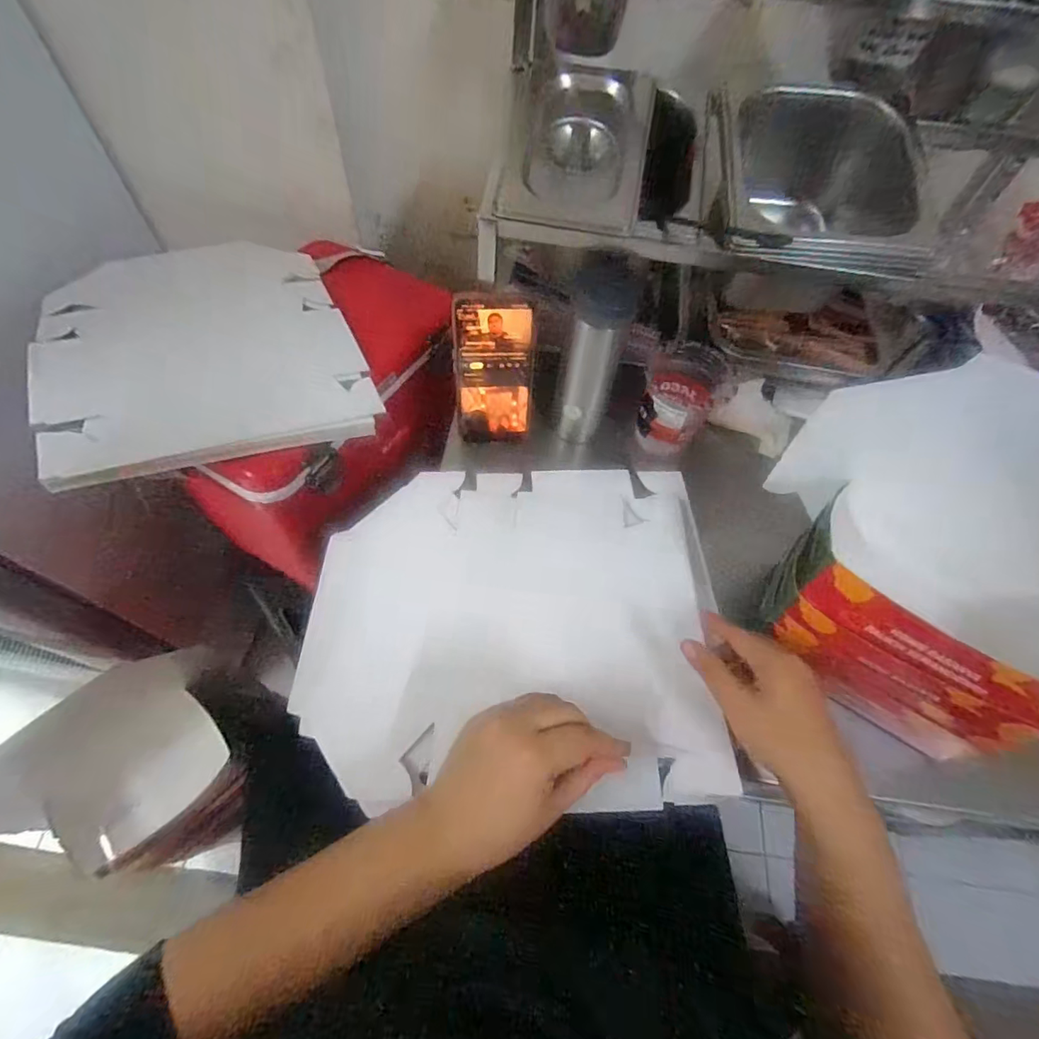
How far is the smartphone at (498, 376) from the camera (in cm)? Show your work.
Opposite edges: (489, 293), (489, 441)
Physical size parallel to the image plane ≈ 14.8 cm
Size in pixels = 441 - 293 = 148 px
Focal length ≈ 510 px
Depth = focal length · physical size / size in pixels = 510 · 14.8 / 148 = 51.0 cm
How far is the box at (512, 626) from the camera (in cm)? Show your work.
Opposite edges: (289, 711), (720, 711)
Physical size parallel to the image plane ≈ 38.5 cm
Size in pixels = 720 - 289 = 431 px
Depth = focal length · physical size / size in pixels = 510 · 38.5 / 431 = 45.6 cm
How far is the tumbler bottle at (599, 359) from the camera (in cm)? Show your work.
Opposite edges: (614, 255), (575, 444)
Physical size parallel to the image plane ≈ 19.5 cm
Size in pixels = √((614 - 575)² + (444 - 255)²) = 193 px
Depth = focal length · physical size / size in pixels = 510 · 19.5 / 193 = 51.5 cm
